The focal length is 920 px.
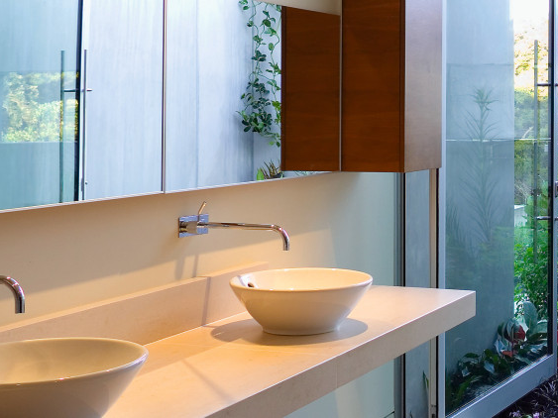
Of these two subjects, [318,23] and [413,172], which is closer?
[318,23]

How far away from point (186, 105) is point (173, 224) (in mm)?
322

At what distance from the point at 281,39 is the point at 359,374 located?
1162 millimetres

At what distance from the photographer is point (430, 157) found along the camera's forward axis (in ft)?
10.6

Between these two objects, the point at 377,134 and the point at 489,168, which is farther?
the point at 489,168

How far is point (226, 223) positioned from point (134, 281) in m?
0.34

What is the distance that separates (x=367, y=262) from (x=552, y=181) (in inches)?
56.1

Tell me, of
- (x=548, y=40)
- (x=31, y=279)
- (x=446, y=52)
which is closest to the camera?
(x=31, y=279)

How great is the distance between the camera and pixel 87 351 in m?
1.75

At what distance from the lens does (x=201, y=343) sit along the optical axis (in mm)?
2272

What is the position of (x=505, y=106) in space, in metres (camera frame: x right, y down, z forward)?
(0.99, -0.45, 3.97)

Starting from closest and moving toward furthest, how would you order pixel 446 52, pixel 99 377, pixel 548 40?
pixel 99 377 → pixel 446 52 → pixel 548 40

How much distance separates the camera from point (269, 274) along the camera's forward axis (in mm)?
2542

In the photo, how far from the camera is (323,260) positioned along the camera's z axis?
322 cm

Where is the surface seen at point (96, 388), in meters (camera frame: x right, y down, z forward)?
(-0.30, 0.29, 1.49)

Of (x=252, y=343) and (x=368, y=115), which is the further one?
(x=368, y=115)

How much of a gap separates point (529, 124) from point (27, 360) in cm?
302

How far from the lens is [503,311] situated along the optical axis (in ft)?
13.4

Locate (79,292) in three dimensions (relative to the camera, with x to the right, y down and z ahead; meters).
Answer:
(-0.47, 0.20, 2.16)

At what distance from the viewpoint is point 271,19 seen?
2802 millimetres

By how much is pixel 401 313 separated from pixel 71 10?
1.18m

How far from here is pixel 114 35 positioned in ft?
7.14

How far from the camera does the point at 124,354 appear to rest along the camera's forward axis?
170cm
